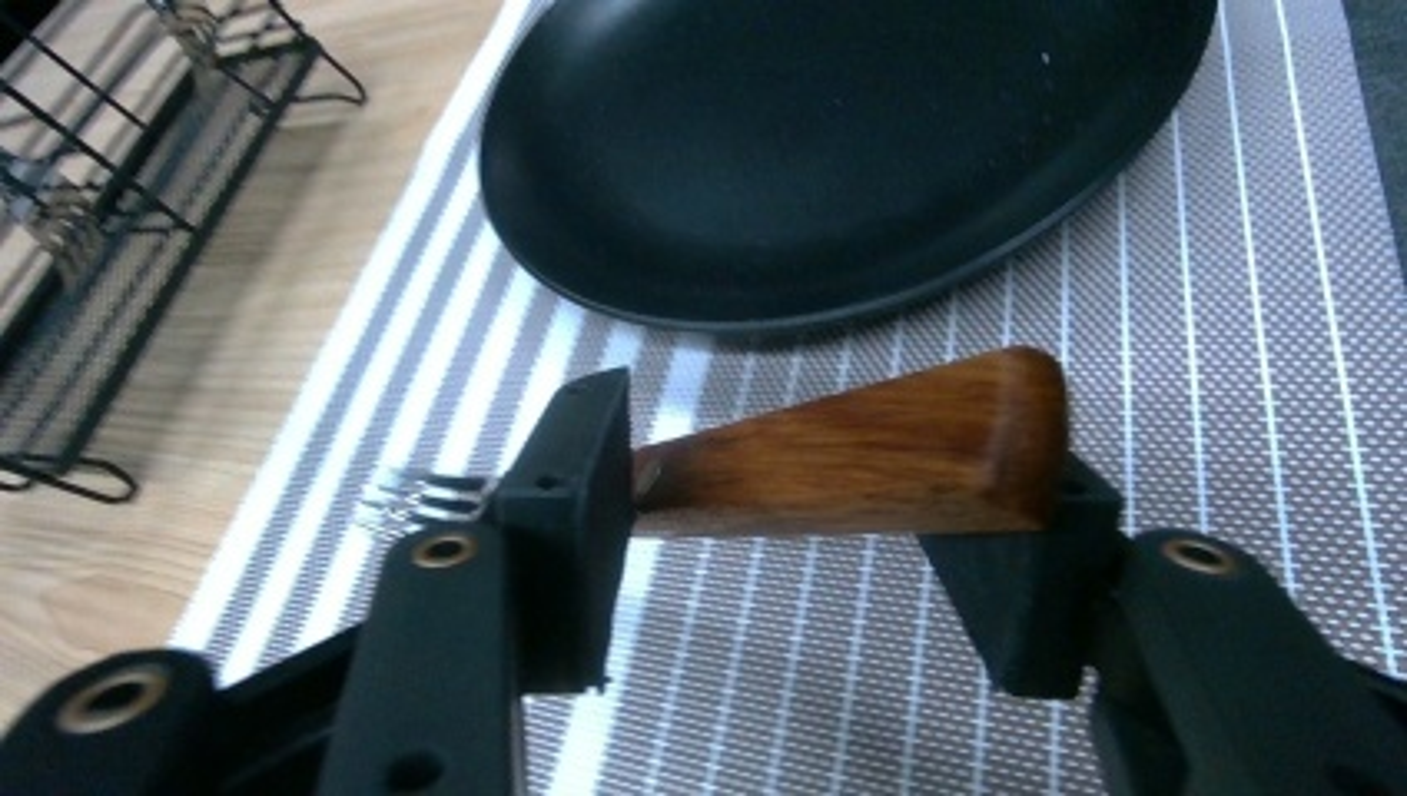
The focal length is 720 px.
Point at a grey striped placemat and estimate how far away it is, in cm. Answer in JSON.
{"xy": [1209, 293], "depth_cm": 16.4}
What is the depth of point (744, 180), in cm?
22.0
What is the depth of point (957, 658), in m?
0.15
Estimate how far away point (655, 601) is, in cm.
17.2
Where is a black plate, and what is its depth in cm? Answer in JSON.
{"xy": [768, 160], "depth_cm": 22.0}
